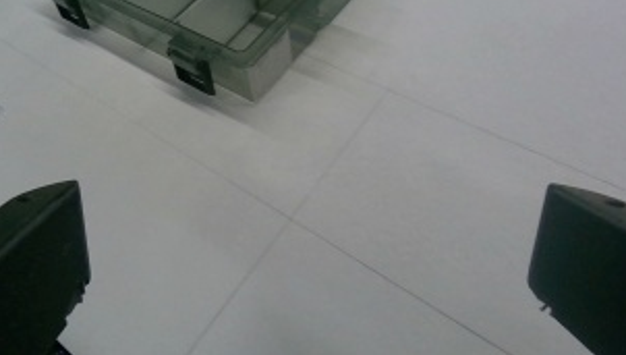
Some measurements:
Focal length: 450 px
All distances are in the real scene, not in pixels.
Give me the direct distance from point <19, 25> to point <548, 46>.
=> I'd say 35 cm.
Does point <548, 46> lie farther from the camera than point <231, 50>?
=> Yes.
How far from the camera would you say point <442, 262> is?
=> 21 cm, roughly.
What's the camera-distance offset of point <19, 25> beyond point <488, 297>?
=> It's 11 cm farther away.
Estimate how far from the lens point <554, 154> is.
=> It's about 23 cm away.
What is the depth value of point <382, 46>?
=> It's 27 cm away.
